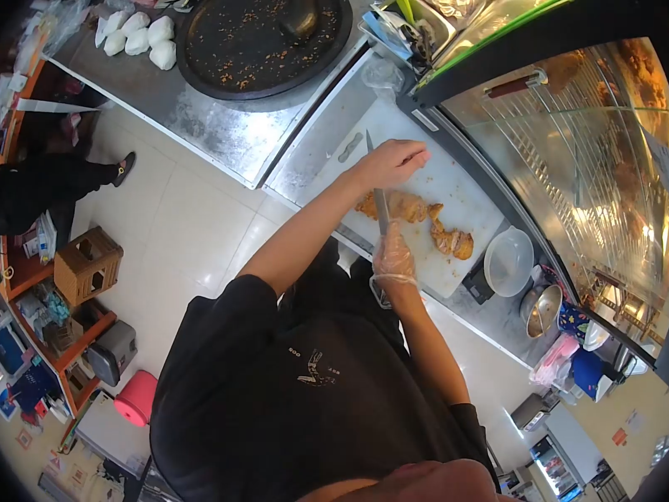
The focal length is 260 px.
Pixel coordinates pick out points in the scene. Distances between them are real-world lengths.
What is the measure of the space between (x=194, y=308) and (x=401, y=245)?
14.20 inches

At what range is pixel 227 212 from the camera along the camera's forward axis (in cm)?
133.6

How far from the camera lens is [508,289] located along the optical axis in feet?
1.937

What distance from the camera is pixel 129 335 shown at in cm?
153.6

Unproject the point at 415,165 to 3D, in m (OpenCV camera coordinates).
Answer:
(0.131, -0.139, 0.391)

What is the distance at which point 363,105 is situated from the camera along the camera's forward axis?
49.6cm

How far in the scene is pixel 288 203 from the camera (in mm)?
554

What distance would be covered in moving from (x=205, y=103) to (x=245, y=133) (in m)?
0.131

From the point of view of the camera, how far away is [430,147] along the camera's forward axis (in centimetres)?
51.8

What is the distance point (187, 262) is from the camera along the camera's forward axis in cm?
131.7

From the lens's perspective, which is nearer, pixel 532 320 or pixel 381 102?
pixel 381 102

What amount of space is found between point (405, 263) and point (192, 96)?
1.943 feet

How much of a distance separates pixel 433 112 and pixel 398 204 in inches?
8.44

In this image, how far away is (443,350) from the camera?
0.388 m

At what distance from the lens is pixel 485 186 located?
0.529 meters

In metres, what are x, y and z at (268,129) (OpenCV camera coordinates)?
(-0.142, -0.258, 0.493)

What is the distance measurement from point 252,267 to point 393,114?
41.6 centimetres

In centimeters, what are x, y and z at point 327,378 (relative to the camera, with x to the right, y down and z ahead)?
(-0.9, 15.4, 28.6)

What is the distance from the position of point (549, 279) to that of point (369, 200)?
61.6 centimetres
